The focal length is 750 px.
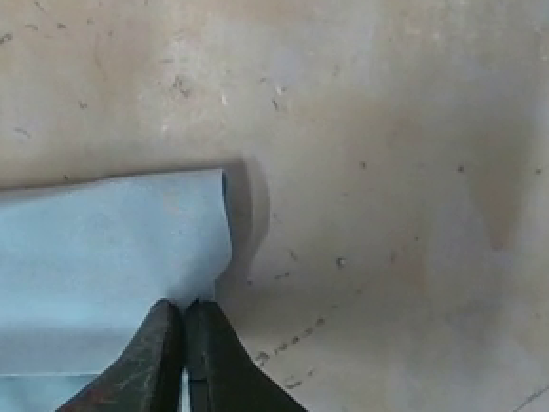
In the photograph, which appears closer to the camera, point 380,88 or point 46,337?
point 380,88

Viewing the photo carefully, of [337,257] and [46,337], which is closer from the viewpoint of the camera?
[337,257]

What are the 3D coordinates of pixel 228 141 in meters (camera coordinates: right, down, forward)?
(-0.009, -0.012, 0.139)

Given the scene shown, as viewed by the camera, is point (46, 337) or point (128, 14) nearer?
point (128, 14)

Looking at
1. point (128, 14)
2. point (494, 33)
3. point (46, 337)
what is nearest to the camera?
point (494, 33)

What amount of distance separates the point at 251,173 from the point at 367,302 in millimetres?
32

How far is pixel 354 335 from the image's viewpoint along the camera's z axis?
0.460 ft

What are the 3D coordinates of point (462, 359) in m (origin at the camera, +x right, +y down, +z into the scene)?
(0.033, 0.027, 0.134)

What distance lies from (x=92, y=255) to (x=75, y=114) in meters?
0.03

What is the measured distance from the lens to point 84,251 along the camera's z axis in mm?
154

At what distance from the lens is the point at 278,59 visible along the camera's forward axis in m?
0.13

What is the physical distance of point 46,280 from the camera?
15.8cm

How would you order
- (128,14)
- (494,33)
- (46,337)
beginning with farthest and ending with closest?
(46,337) → (128,14) → (494,33)

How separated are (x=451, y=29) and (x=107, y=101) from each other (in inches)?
2.62

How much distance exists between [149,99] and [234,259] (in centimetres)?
3.5

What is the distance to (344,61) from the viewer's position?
0.13 m

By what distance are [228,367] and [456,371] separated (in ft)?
0.16

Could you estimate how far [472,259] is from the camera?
0.422 ft

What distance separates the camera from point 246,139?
13.8 cm

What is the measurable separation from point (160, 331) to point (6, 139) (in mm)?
65

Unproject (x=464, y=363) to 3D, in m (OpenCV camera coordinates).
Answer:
(0.033, 0.028, 0.134)

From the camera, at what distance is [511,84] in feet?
0.39

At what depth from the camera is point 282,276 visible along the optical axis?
142mm
